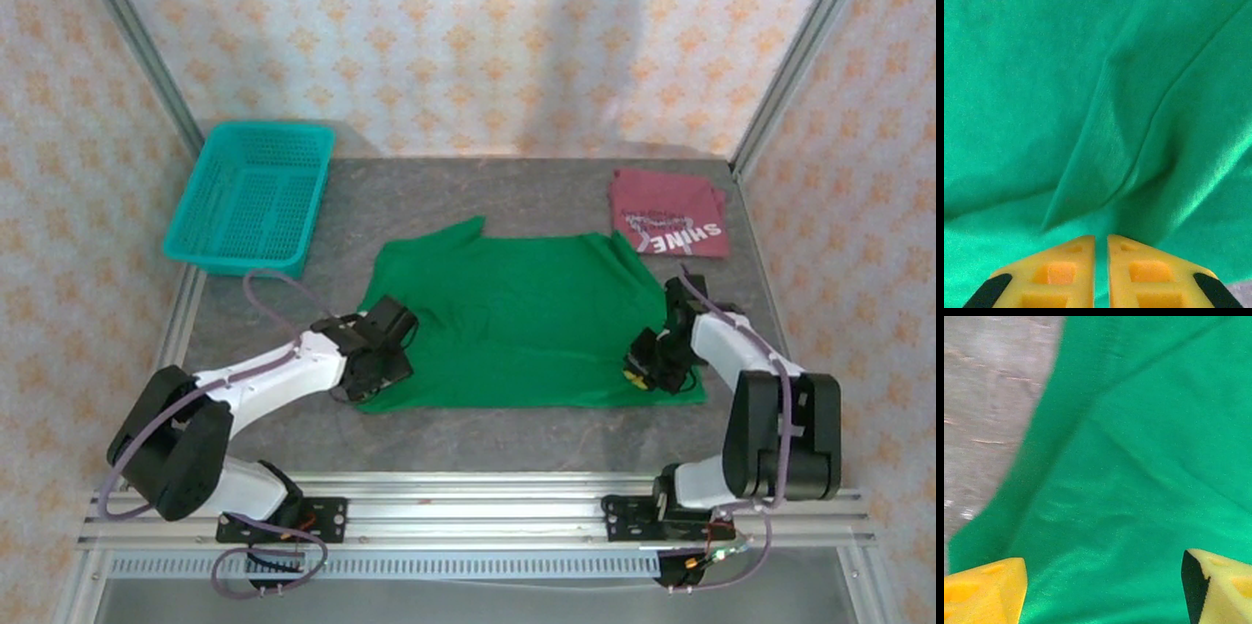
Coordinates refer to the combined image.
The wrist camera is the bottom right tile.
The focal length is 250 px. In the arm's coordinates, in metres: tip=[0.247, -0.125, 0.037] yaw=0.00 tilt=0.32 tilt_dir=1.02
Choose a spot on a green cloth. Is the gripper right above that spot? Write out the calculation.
Green cloth: at (1167, 444)
Where the gripper would land: (1094, 536)
Gap right in the image ≈ 0.033 m
Gap up in the image ≈ 0.042 m
Image right, in the arm's axes = (cos(yaw), sin(yaw)) = (cos(0.00), sin(0.00)) = (1.000, 0.000)
Image up, in the arm's axes = (-sin(yaw), cos(yaw)) = (0.000, 1.000)
Move = gap right * image right + gap up * image up = 0.033 * (1.000, 0.000) + 0.042 * (0.000, 1.000) = (0.033, 0.042) m
Target = tip + move = (0.247, -0.125) + (0.033, 0.042) = (0.280, -0.083) m
Distance to move = sqrt(0.033^2 + 0.042^2) = 0.053 m
Lined up (within 0.02 m)? 0.053 >= 0.02, so no
